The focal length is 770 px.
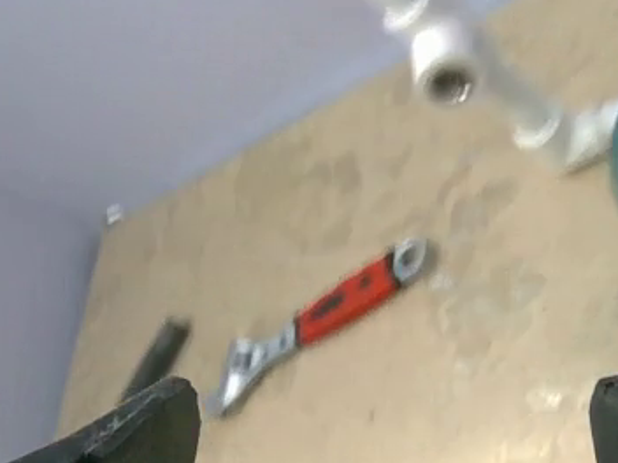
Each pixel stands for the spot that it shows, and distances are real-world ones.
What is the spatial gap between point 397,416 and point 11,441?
21.29 inches

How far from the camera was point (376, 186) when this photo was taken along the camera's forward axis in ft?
2.06

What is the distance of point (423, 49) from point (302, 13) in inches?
13.11

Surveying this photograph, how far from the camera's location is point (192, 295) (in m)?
0.75

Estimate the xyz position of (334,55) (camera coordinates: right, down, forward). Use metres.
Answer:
(0.026, -0.164, 0.740)

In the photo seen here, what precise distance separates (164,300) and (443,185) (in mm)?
345

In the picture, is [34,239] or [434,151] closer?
[434,151]

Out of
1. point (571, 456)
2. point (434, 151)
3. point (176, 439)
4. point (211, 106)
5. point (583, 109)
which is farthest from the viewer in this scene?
point (211, 106)

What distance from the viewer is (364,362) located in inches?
21.62

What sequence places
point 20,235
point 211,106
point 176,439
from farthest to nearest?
point 20,235 → point 211,106 → point 176,439

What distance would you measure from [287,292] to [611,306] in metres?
0.30

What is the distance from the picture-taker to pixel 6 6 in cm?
74.8

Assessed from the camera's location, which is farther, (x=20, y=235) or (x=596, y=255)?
(x=20, y=235)

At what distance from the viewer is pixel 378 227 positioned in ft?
1.98

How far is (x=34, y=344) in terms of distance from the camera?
3.082 feet

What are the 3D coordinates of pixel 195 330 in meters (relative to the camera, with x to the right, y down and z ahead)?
(-0.104, 0.094, 0.726)

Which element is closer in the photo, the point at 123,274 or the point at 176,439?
the point at 176,439

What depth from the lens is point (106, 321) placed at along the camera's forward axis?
860mm

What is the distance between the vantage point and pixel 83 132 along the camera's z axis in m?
0.89

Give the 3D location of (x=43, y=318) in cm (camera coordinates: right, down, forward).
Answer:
(-32.0, 10.8, 96.3)

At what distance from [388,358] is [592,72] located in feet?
0.80

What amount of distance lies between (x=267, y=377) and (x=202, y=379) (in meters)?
0.09

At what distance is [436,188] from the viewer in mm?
575
